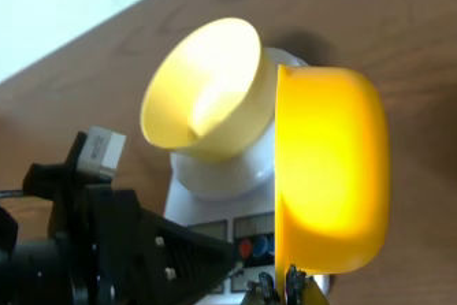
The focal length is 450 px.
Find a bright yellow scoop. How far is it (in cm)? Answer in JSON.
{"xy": [331, 126], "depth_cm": 11.2}
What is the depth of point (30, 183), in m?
0.258
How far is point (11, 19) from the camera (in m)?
0.752
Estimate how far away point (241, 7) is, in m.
0.520
